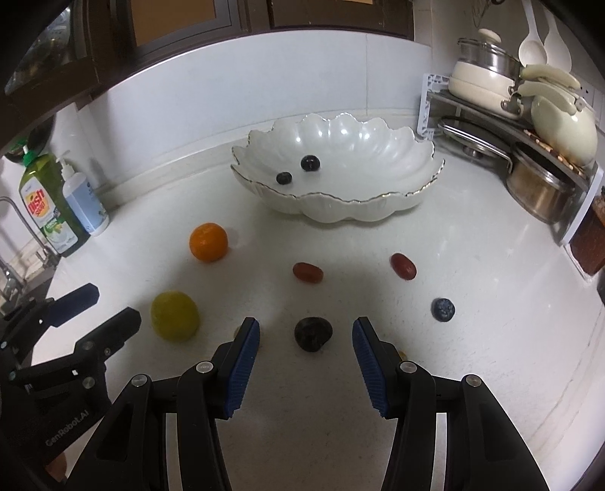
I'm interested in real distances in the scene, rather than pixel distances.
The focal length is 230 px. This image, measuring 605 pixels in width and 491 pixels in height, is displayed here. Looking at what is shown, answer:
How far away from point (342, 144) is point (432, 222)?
212 millimetres

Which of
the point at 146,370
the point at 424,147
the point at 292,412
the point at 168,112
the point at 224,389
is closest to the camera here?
the point at 224,389

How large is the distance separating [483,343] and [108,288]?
1.474ft

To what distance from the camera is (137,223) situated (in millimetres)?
326

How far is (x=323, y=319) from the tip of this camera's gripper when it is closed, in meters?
0.053

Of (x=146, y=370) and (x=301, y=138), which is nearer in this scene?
(x=146, y=370)

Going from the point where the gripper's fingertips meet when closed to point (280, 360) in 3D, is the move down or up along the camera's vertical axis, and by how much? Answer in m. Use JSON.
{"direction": "down", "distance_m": 0.045}

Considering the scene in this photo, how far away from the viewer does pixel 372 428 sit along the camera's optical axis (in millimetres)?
134

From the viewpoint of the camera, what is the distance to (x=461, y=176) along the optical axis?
0.342m

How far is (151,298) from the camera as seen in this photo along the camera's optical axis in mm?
224

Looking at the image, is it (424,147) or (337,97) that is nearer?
(424,147)

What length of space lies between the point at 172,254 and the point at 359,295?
232mm

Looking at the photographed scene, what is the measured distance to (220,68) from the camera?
285 millimetres

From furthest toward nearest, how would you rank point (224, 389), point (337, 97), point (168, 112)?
1. point (337, 97)
2. point (168, 112)
3. point (224, 389)

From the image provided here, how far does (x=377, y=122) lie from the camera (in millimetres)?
347

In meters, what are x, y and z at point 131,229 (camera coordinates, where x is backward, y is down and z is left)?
(-0.318, -0.052, 0.301)

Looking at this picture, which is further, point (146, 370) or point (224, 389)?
point (146, 370)

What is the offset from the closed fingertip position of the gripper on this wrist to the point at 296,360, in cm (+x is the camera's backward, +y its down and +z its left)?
(-4.6, 4.4, 0.9)

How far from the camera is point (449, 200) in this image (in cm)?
29.5

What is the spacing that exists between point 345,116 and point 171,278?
15.28 inches

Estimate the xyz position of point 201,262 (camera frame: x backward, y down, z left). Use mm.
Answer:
(-253, 4, 121)

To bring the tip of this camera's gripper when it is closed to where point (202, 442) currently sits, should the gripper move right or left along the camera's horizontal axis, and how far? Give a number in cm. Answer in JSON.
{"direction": "left", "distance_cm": 2.8}

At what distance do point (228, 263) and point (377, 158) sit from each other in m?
0.284

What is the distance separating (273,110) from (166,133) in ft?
0.702

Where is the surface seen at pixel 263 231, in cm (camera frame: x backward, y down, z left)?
(-27.7, -3.4, 5.1)

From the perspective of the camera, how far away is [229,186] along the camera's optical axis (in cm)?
35.7

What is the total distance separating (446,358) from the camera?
16.0 centimetres
